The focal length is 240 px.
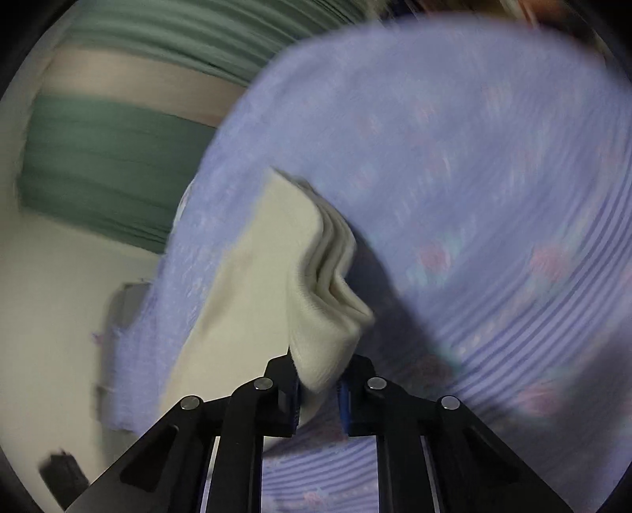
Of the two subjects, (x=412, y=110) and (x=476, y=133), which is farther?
(x=412, y=110)

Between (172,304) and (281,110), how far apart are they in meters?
0.548

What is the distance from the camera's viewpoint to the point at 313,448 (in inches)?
5.38

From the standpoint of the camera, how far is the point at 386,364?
12.1 cm

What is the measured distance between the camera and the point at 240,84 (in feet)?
4.721

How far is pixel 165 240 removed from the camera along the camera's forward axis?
7.138 feet

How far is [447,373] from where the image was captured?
3.78 inches

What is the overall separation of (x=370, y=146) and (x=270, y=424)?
0.639 feet

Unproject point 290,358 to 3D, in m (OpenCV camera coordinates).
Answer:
(-0.012, 0.037, 0.098)

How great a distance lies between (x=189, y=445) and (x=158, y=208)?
2504 mm

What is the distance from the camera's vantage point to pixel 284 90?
0.403m

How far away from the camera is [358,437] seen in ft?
0.387

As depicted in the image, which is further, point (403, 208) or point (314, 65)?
point (314, 65)

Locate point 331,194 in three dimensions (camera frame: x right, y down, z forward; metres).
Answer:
(0.010, -0.063, 0.194)

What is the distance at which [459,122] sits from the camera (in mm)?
120

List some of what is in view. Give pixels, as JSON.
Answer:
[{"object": "curtain", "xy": [114, 162]}, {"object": "pants", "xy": [316, 284]}]

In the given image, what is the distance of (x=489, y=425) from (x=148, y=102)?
2.302m

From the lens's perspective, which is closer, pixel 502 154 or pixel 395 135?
pixel 502 154
